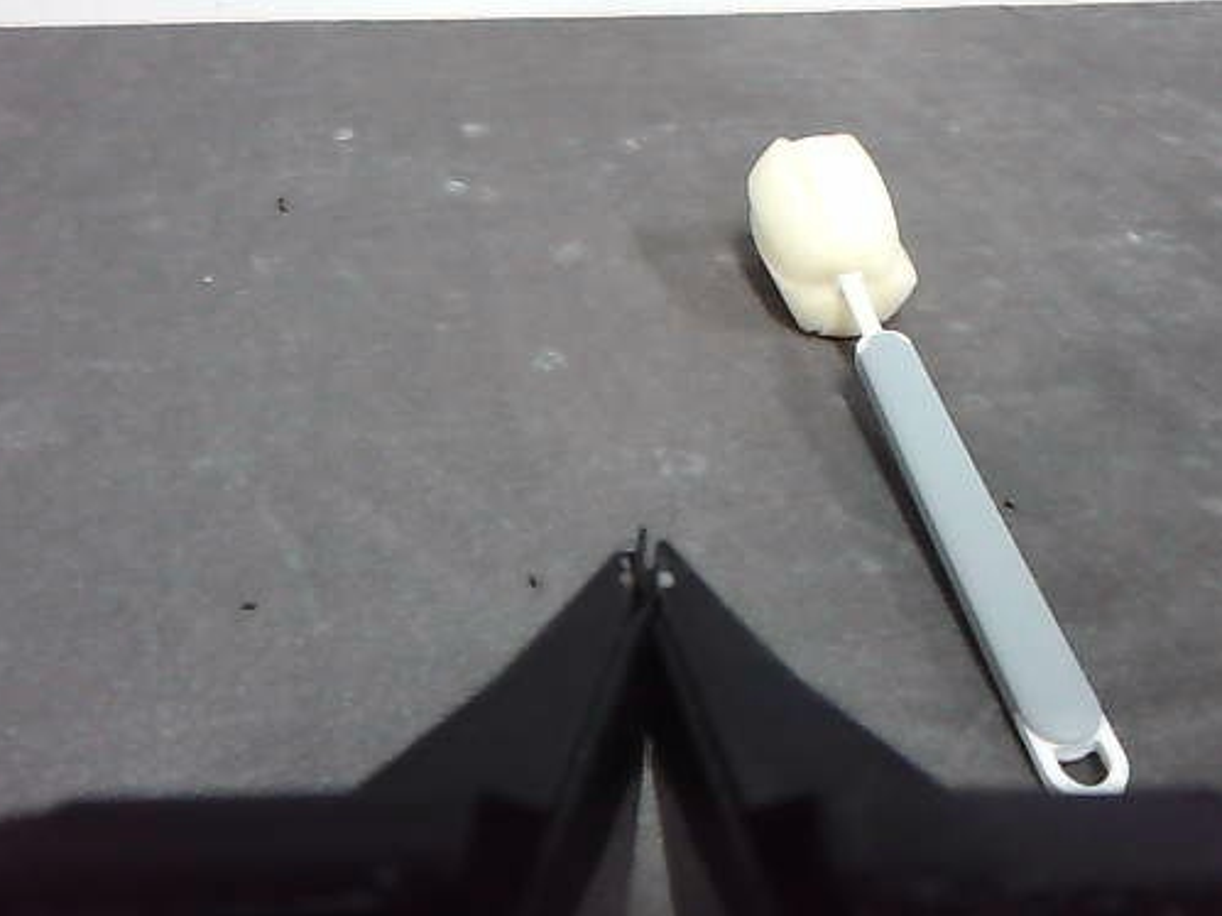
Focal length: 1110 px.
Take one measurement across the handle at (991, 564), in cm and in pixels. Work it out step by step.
Actual span ≈ 1.9 cm
Edge pixels: (954, 583), (1018, 551)
Span in the image = √((1018 − 954)² + (583 − 551)²) = 72 px
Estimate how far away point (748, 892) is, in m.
0.074
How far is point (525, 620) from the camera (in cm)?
28.5
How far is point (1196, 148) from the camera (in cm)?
61.0
